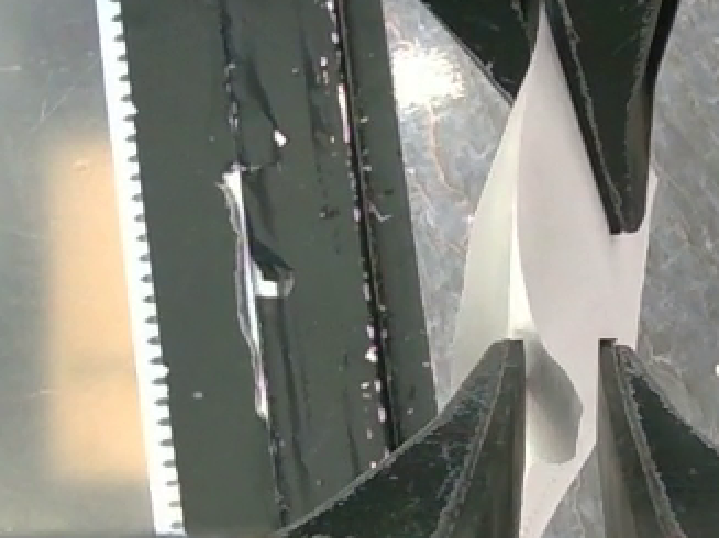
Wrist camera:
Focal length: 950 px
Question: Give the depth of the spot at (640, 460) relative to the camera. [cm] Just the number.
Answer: 9.3

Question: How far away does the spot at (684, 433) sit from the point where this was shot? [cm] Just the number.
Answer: 9.9

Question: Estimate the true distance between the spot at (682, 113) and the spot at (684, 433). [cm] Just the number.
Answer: 41.4

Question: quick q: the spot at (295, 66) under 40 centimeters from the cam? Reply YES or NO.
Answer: NO

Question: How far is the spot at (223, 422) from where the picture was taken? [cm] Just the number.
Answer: 52.8

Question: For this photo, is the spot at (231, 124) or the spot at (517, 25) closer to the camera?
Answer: spot at (517, 25)

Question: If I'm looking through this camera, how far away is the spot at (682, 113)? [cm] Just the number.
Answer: 47.8

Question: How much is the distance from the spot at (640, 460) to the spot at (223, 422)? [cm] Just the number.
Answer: 45.0

